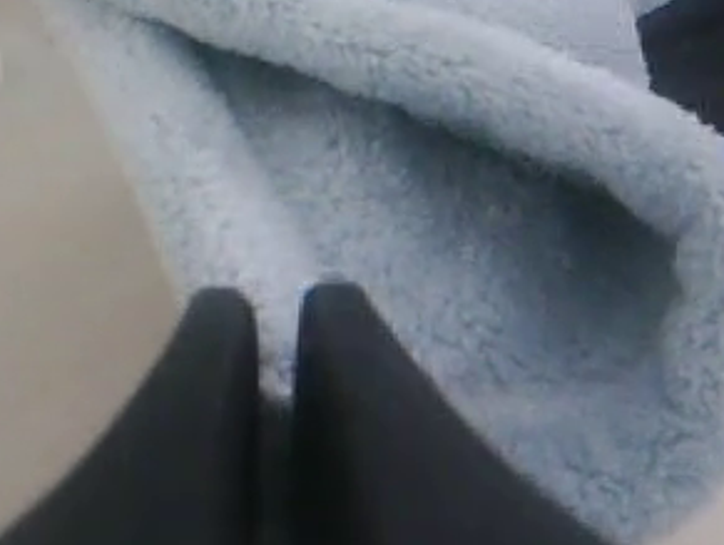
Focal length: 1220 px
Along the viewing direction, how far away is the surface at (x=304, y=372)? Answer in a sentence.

I'd say 4.1 inches.

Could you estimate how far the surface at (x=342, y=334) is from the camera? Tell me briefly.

About 4.1 inches.

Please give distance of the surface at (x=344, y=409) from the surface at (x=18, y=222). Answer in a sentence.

That's roughly 7.1 inches.

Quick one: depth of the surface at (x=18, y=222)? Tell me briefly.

Close to 10.1 inches.

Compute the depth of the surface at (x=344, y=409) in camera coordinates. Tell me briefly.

Somewhere near 3.6 inches.

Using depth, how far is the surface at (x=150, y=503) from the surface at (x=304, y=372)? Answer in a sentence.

I get 1.1 inches.

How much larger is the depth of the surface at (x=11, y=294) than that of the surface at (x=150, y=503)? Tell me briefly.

by 6.9 inches

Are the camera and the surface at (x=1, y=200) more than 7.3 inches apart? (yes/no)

Yes.

